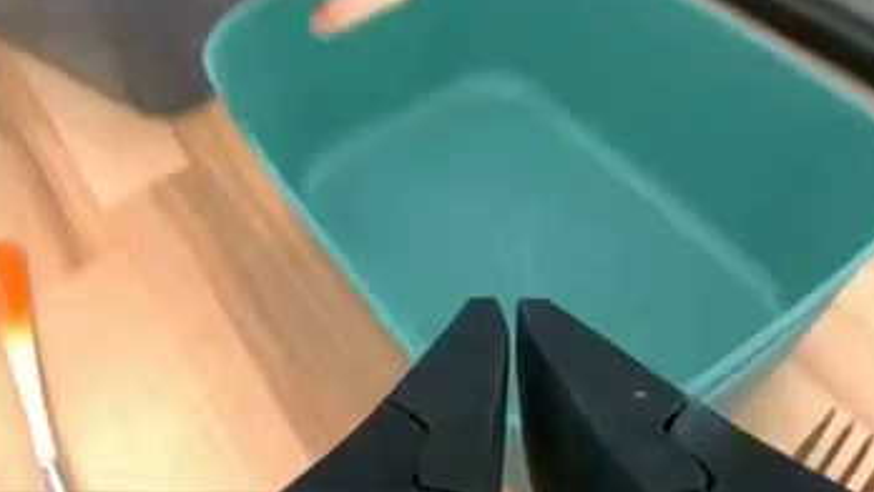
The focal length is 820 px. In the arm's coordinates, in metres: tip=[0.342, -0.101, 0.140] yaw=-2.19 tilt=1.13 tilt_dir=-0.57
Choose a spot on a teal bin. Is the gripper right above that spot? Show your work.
Teal bin: at (546, 136)
Where the gripper would land: below the picture
Gap right in the picture: about 0.016 m
Gap up in the picture: about 0.191 m
Picture right, in the arm's axes = (cos(yaw), sin(yaw)) = (cos(-2.19), sin(-2.19)) = (-0.580, -0.814)
Picture up, in the arm's axes = (-sin(yaw), cos(yaw)) = (0.814, -0.580)
Move = gap right * picture right + gap up * picture up = 0.016 * (-0.580, -0.814) + 0.191 * (0.814, -0.580) = (0.146, -0.124) m
New position = tip + move = (0.342, -0.101) + (0.146, -0.124) = (0.488, -0.225) m
Length of the move = sqrt(0.146^2 + (-0.124)^2) = 0.192 m
Lined up (within 0.02 m)? 0.192 >= 0.02, so no
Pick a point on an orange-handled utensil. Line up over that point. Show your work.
Orange-handled utensil: at (1, 272)
Where the gripper would land: below the picture
Gap right in the picture: about -0.201 m
Gap up in the picture: about 0.133 m
Picture right, in the arm's axes = (cos(yaw), sin(yaw)) = (cos(-2.19), sin(-2.19)) = (-0.580, -0.814)
Picture up, in the arm's axes = (-sin(yaw), cos(yaw)) = (0.814, -0.580)
Move = gap right * picture right + gap up * picture up = -0.201 * (-0.580, -0.814) + 0.133 * (0.814, -0.580) = (0.225, 0.086) m
New position = tip + move = (0.342, -0.101) + (0.225, 0.086) = (0.567, -0.015) m
Length of the move = sqrt(0.225^2 + 0.086^2) = 0.241 m
Lined up before moving (within 0.02 m)? 0.241 >= 0.02, so no
